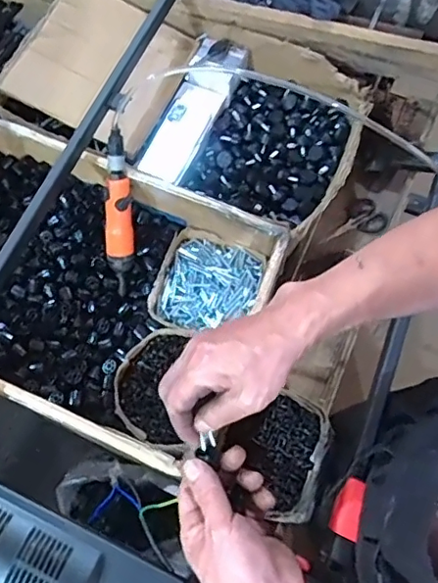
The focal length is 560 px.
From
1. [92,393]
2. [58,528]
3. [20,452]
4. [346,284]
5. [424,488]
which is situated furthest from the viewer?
[20,452]

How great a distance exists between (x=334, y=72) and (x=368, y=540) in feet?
2.291

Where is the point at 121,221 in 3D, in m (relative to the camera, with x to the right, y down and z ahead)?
(-0.144, -0.102, 0.799)

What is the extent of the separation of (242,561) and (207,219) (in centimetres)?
47.0

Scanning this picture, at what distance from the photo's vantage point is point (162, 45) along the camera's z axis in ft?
3.111

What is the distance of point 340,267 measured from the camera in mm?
510

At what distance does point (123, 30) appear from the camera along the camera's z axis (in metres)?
0.944

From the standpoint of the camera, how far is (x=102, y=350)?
815 mm

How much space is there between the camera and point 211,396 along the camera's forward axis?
0.509 metres

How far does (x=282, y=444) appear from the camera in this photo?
80.1 cm

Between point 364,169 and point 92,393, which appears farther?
point 364,169

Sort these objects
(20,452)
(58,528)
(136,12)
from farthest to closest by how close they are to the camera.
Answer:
(136,12)
(20,452)
(58,528)

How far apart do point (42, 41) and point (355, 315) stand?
0.754 m

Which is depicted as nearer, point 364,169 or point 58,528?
point 58,528

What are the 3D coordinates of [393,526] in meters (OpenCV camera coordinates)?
(0.121, 0.163, 0.417)

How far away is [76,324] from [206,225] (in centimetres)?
24.3

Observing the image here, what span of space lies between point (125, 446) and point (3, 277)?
337 mm

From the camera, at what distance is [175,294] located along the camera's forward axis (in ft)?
2.762

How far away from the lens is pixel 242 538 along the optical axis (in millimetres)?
487

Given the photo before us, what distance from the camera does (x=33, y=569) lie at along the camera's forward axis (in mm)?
549

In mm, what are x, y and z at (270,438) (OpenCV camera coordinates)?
(70, 202, 803)

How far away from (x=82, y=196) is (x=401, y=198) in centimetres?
57.0

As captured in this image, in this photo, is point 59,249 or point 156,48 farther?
point 156,48
